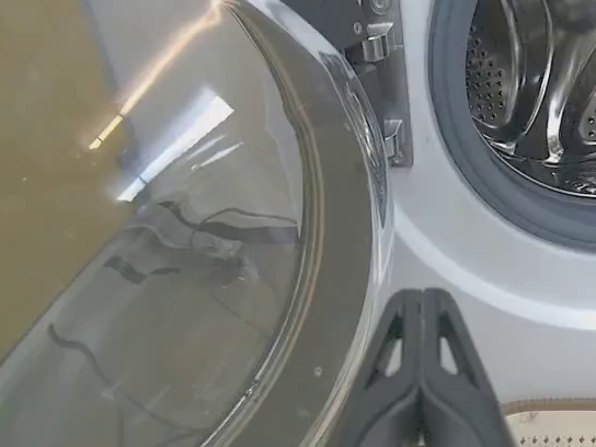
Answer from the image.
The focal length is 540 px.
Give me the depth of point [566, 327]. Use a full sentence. From the lens, point [566, 327] is about 47.7 cm away.
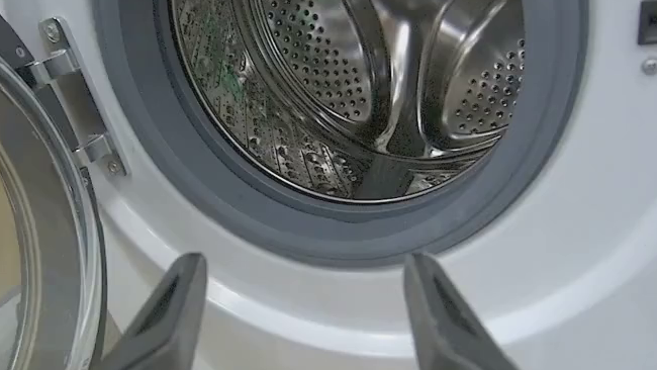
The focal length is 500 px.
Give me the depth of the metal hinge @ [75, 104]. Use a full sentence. From the lens, the metal hinge @ [75, 104] is about 41.5 cm away.
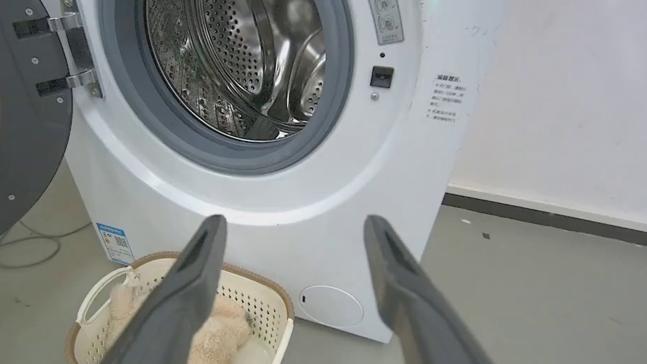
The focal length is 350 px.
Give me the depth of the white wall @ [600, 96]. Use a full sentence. From the lens, the white wall @ [600, 96] is about 79.1 cm away.
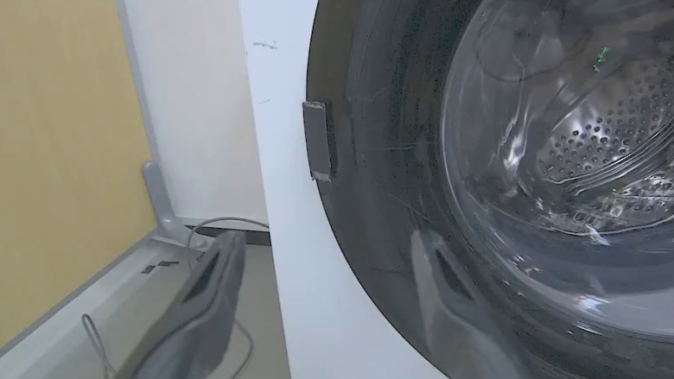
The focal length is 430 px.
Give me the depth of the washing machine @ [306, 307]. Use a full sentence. From the lens, the washing machine @ [306, 307] is about 44.3 cm away.
